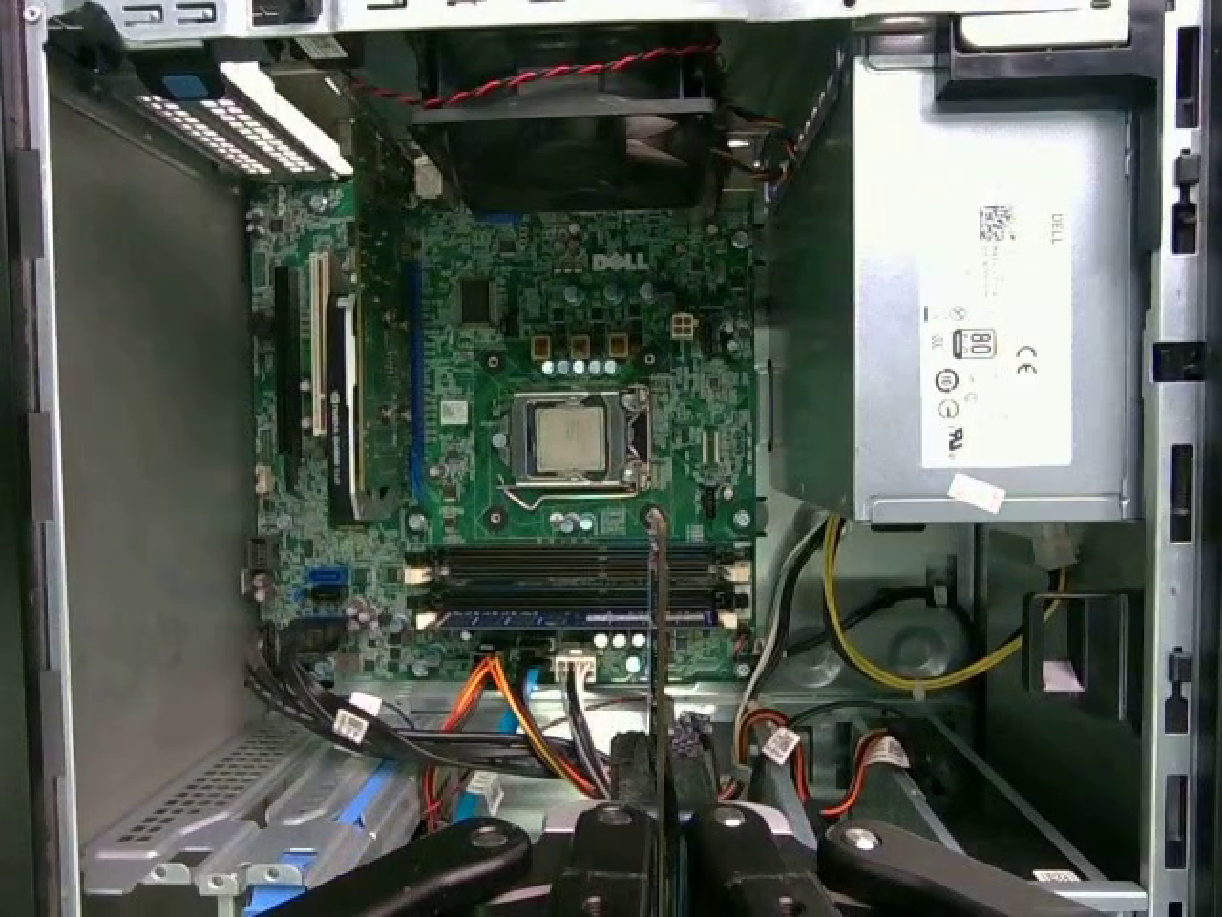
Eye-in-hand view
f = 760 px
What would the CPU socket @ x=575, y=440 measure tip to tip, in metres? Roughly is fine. 0.07 m
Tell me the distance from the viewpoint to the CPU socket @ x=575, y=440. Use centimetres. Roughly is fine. 36 cm
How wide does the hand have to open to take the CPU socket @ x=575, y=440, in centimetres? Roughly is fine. 4 cm
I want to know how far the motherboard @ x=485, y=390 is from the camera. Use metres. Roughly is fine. 0.36 m
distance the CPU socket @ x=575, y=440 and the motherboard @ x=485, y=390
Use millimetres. 50 mm
